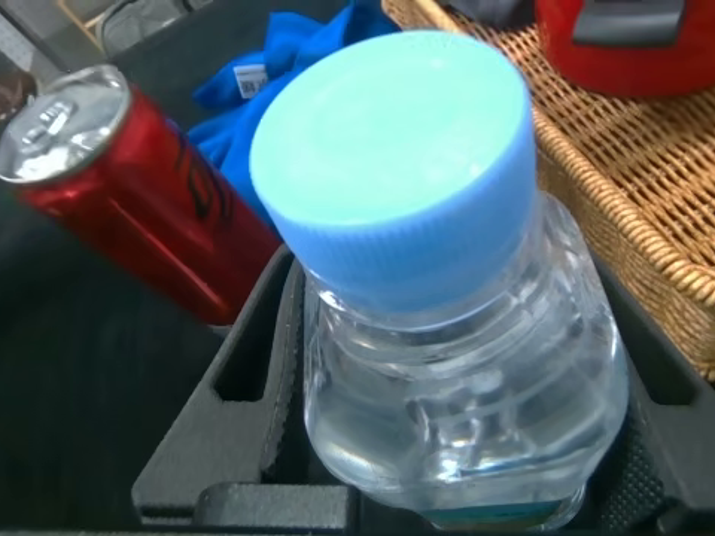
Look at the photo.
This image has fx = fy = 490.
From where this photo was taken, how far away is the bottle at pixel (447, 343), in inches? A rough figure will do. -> 3 inches
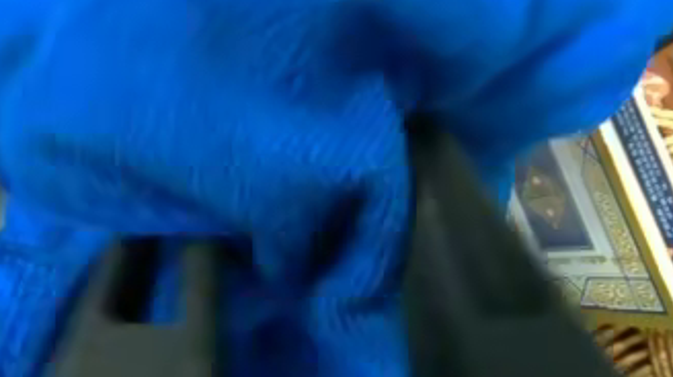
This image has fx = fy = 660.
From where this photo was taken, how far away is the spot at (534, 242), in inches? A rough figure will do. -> 9 inches
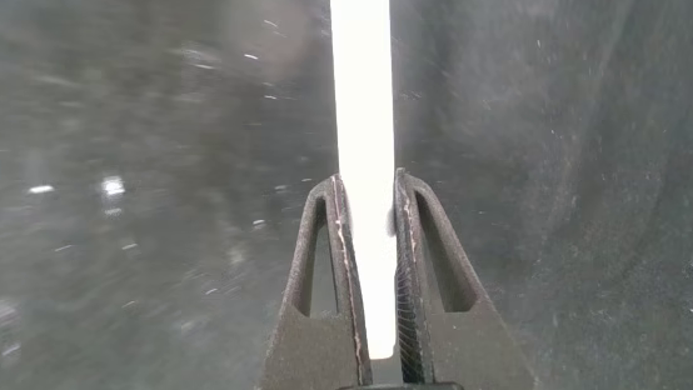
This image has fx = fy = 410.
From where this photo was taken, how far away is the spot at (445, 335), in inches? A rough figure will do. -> 3 inches
